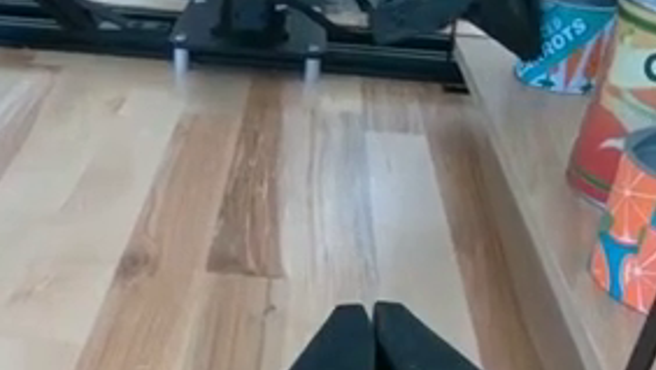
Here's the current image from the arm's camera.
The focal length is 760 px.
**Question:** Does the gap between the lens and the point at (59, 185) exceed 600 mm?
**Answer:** No.

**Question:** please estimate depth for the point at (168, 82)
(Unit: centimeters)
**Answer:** 59.9 cm.

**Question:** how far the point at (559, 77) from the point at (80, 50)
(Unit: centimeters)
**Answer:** 38.8 cm.

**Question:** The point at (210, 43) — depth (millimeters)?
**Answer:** 620 mm.

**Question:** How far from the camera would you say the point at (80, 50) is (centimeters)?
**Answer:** 63.8 cm.

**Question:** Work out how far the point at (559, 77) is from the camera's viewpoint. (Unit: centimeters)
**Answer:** 53.3 cm.

